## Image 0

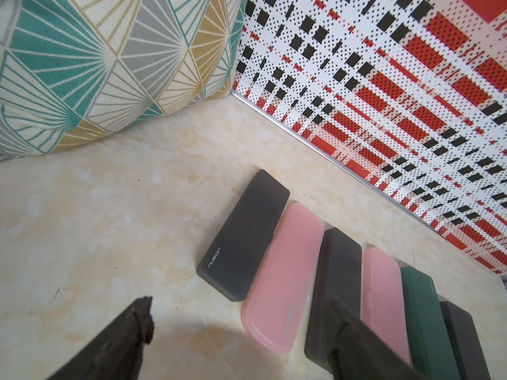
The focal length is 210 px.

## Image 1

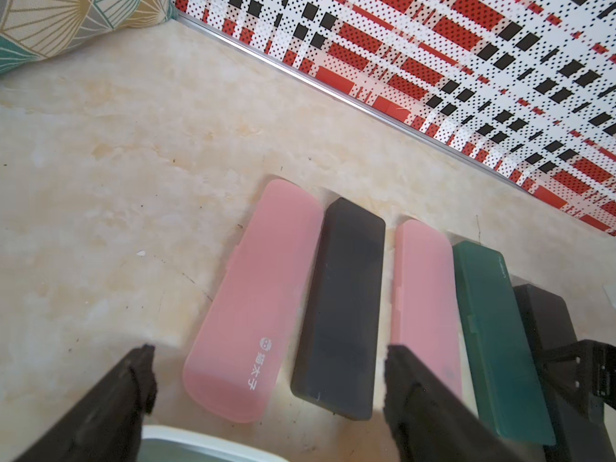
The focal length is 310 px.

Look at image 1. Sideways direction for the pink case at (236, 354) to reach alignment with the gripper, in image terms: right.
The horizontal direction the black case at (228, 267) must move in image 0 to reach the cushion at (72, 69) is left.
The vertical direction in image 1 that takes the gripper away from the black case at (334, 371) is up.
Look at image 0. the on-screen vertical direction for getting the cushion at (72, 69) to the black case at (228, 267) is down
